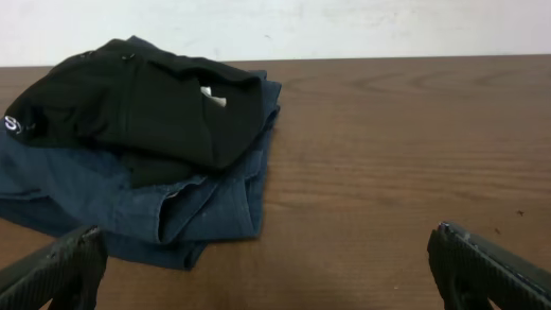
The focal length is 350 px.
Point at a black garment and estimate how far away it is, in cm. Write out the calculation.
Pixel: (117, 101)
Edges: (31, 86), (249, 143)
Span in pixels = √((249 − 31)² + (143 − 86)²) = 225 px
True span ≈ 18.0 cm
Distance from the camera = focal length × true span ÷ span in pixels = 350 × 18.0 ÷ 225 = 28.0 cm
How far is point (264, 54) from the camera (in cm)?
61.9
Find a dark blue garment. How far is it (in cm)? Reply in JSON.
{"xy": [56, 189], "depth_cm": 26.3}
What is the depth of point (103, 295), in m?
0.252
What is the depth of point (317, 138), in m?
0.418
